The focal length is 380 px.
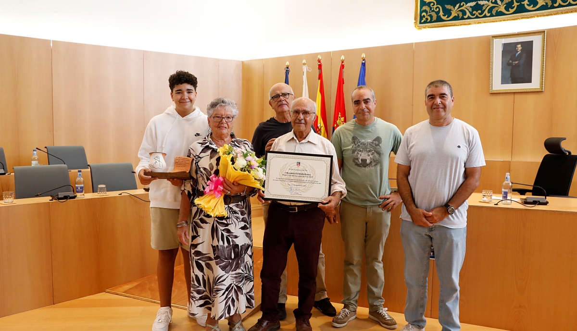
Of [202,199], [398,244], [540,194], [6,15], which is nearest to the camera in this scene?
[202,199]

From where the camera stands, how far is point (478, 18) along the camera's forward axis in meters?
5.17

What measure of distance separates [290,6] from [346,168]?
4903mm

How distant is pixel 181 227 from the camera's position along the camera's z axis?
7.63ft

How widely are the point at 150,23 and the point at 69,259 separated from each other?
14.9 ft

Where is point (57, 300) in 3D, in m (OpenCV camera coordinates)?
(-1.80, 1.06, 2.97)

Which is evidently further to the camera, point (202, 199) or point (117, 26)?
point (117, 26)

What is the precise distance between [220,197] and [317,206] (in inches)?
23.8

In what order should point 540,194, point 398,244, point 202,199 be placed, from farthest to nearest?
1. point 540,194
2. point 398,244
3. point 202,199

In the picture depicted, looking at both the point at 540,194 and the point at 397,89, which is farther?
the point at 397,89

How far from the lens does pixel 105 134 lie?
19.5 ft

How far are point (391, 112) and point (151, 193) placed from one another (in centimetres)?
420

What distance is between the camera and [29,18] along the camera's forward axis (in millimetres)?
5484

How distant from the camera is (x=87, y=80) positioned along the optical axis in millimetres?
5754

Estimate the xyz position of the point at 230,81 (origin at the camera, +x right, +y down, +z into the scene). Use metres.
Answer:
(-1.06, -1.52, 6.91)

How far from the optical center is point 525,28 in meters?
5.03

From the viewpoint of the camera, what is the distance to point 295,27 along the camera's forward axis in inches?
261

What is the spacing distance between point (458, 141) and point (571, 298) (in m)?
1.25

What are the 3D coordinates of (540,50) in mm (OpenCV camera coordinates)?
(3189, -1462, 4824)

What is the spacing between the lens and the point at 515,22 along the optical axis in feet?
16.7

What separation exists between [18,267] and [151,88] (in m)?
4.03

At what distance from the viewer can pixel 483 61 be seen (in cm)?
514
